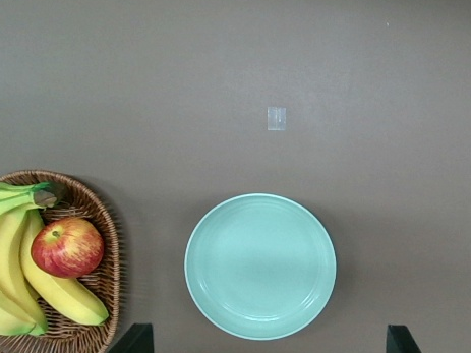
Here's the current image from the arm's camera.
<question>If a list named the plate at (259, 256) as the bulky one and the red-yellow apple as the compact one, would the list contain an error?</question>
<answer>no</answer>
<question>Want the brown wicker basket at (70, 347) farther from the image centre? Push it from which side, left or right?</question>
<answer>right</answer>
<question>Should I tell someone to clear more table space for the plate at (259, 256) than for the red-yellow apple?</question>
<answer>yes</answer>
